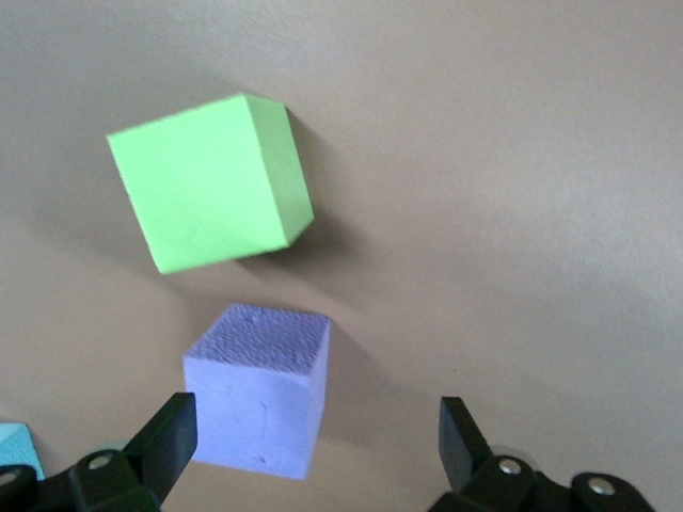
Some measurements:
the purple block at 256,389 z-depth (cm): 19.0
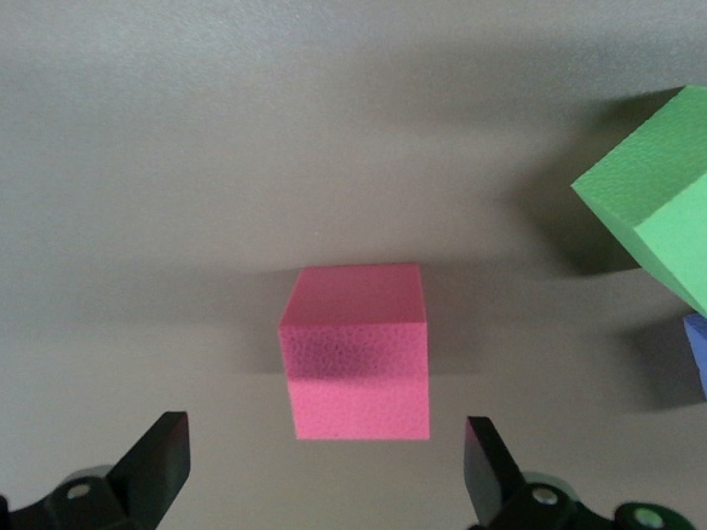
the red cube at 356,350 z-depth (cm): 19.2
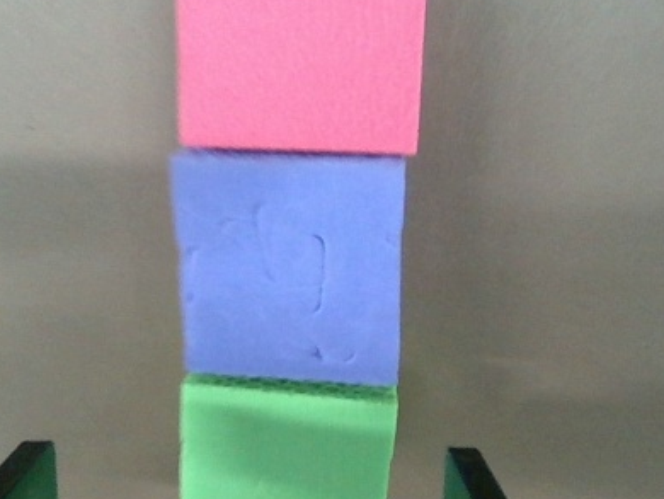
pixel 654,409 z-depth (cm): 24.0
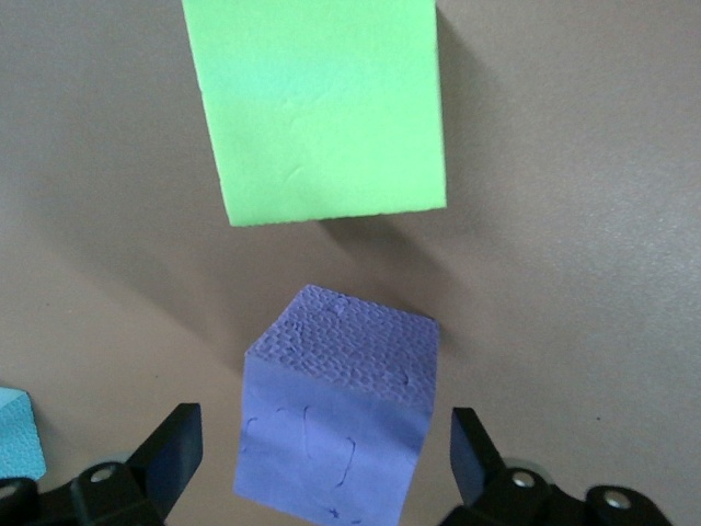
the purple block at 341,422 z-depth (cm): 13.2
